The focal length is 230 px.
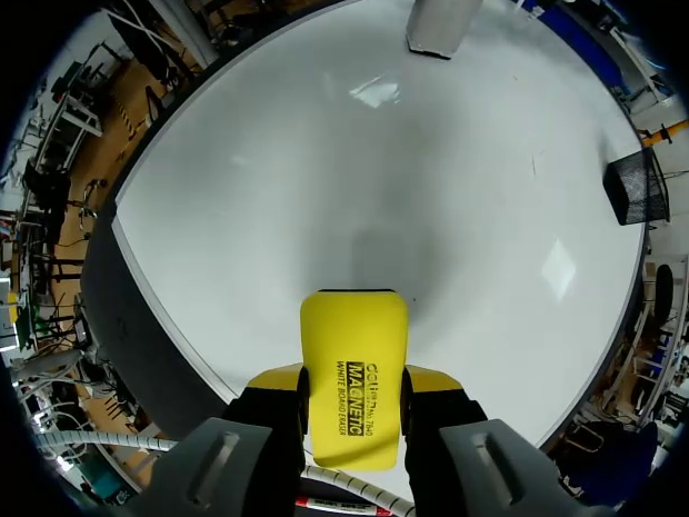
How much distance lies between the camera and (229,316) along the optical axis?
0.531 feet

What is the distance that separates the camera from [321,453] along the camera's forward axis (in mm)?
86

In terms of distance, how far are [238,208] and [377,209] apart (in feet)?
0.341

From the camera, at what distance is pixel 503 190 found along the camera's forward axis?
0.154m

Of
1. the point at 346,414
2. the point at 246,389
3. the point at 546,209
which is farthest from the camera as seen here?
the point at 546,209

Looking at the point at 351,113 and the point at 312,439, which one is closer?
the point at 312,439

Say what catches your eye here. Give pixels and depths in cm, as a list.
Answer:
- yellow eraser (352, 328): 9.5 cm

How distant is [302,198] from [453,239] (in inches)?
4.41

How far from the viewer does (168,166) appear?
171 mm

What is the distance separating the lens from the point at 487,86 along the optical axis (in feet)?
0.514

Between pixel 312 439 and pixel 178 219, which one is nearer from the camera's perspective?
pixel 312 439

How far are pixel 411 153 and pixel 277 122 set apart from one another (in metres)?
0.111

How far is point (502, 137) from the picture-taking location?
0.155 m

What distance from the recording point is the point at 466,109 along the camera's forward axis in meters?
0.157

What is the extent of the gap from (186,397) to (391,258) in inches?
9.21

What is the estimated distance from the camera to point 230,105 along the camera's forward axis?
16.9cm

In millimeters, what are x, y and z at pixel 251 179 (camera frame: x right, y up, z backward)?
(-72, 61, -164)

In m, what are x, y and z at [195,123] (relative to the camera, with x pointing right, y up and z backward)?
(-0.151, 0.135, -0.171)
